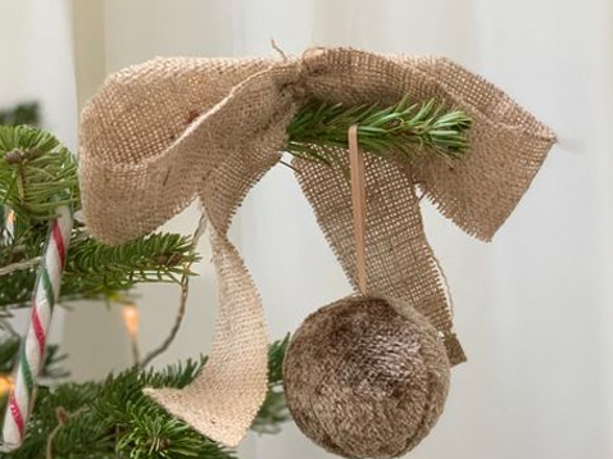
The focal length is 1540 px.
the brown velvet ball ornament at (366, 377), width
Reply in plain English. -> A gripper closing on the brown velvet ball ornament at (366, 377) needs an opening of about 3.1 inches.
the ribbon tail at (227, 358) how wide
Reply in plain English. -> The real width of the ribbon tail at (227, 358) is roughly 2.2 inches.
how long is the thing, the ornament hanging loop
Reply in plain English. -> The longest visible dimension of the ornament hanging loop is 3.2 inches.
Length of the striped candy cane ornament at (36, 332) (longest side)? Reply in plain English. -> The real-world length of the striped candy cane ornament at (36, 332) comes to approximately 4.9 inches.
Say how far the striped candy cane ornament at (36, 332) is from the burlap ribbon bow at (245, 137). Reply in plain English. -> In the real scene, the striped candy cane ornament at (36, 332) and the burlap ribbon bow at (245, 137) are separated by 5.7 inches, point to point.
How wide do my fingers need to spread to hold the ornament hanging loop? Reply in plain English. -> Measured across, the ornament hanging loop comes to 0.3 inches.
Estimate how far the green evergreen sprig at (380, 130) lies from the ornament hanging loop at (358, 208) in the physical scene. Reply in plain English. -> The distance of the ornament hanging loop at (358, 208) from the green evergreen sprig at (380, 130) is about 1.6 inches.
